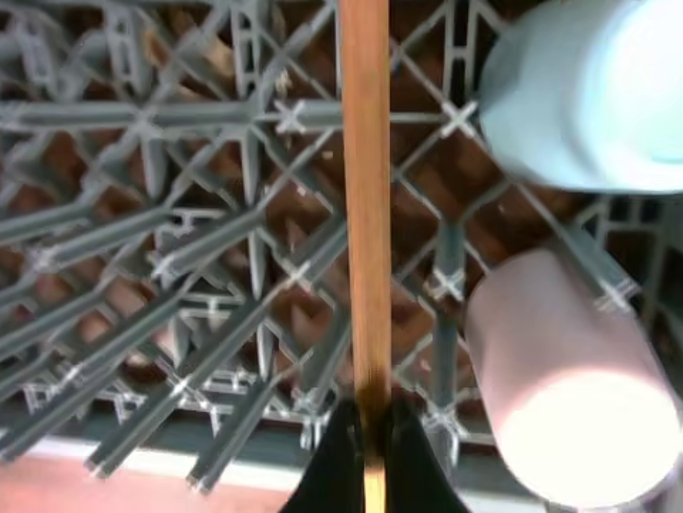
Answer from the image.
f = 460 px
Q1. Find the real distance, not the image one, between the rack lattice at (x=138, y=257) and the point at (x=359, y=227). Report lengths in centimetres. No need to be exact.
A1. Around 23 centimetres, point to point.

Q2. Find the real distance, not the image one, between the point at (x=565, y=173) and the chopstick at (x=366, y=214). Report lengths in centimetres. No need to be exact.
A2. Around 9 centimetres, point to point.

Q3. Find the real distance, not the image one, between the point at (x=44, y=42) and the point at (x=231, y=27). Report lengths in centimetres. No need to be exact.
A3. Around 10 centimetres, point to point.

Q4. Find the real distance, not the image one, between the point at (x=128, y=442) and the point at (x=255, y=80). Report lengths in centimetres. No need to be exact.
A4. Around 20 centimetres, point to point.

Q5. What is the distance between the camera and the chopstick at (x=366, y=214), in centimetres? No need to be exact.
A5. About 9 centimetres.

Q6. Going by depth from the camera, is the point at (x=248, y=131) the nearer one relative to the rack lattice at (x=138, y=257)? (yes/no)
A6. Yes

